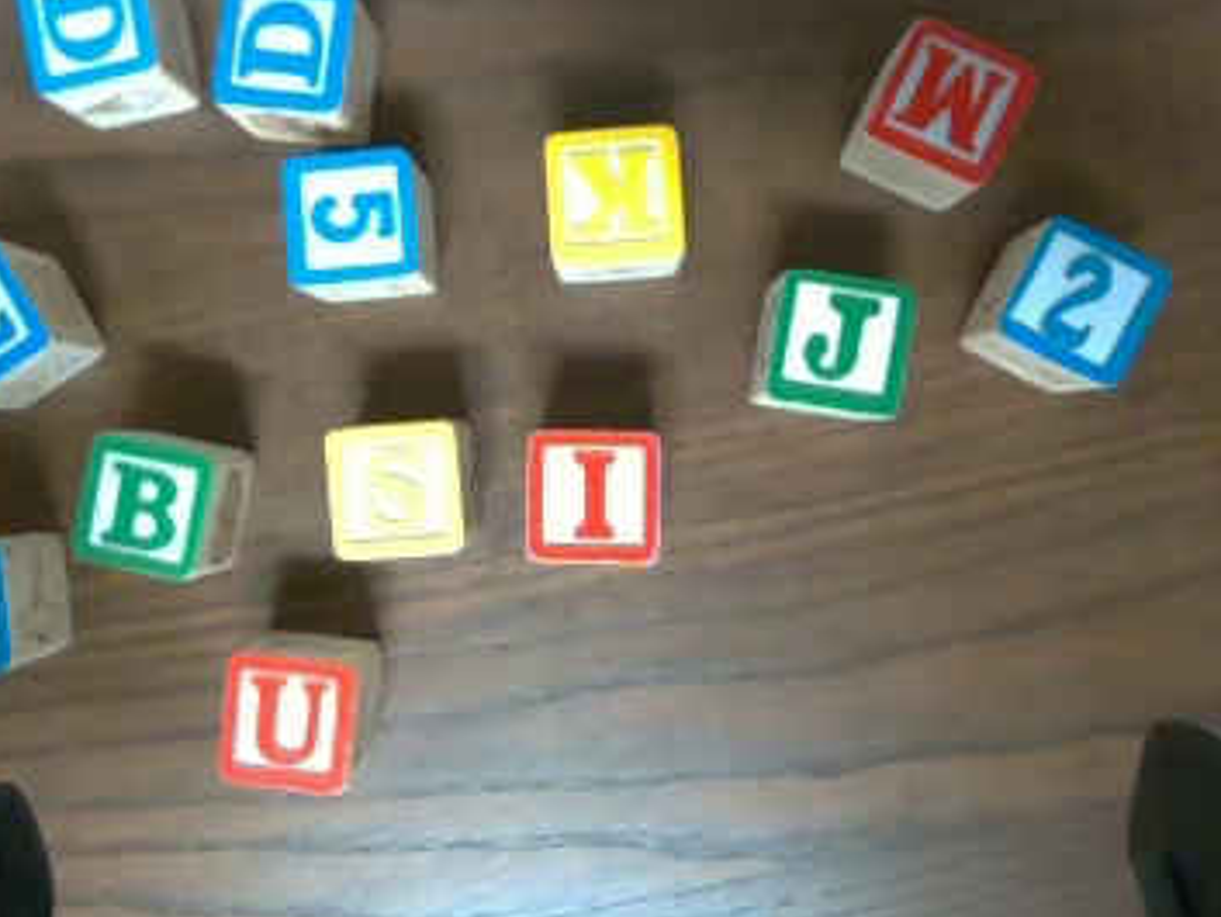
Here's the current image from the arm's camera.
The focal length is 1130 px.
Q: Turned upside down by a half turn, would the image show the yellow block seen at (399, 465) in its left half?
[A] yes
[B] no
A: [B] no
Q: Scanning upward from the bottom edge of the image, which of the yellow-edged block seen at (613, 167) or the yellow block seen at (399, 465) do you hit last?
[A] the yellow block
[B] the yellow-edged block
A: [B] the yellow-edged block
Q: If pixels are streamed from the bottom row upward, does the yellow-edged block seen at (613, 167) arrive before the yellow block seen at (399, 465)?
[A] no
[B] yes
A: [A] no
Q: Taking horizontal pixel position as a number rising toward the right, does the yellow block seen at (399, 465) score higher than the yellow-edged block seen at (613, 167)?
[A] no
[B] yes
A: [A] no
